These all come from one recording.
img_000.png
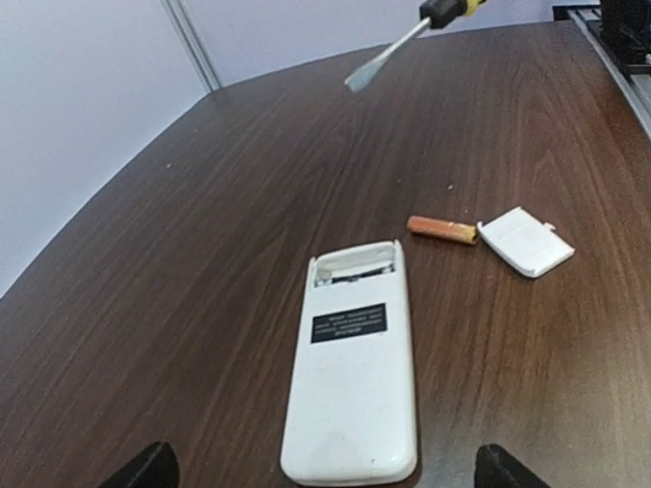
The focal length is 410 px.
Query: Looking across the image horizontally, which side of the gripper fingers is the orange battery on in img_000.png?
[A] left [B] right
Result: [B]
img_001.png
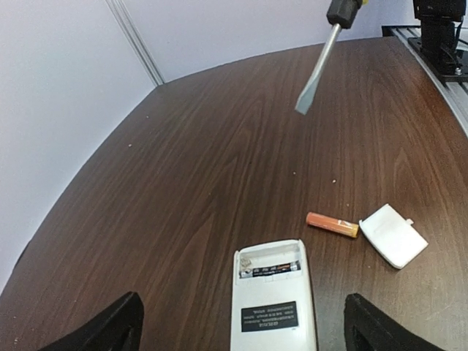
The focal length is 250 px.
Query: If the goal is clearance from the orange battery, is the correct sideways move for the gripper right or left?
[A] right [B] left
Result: [B]
